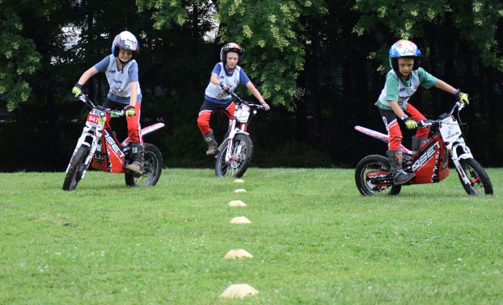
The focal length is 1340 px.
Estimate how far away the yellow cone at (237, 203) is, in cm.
1481.2
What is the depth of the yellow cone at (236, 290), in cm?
759.8
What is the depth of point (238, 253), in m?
9.492
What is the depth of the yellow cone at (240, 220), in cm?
1239.8
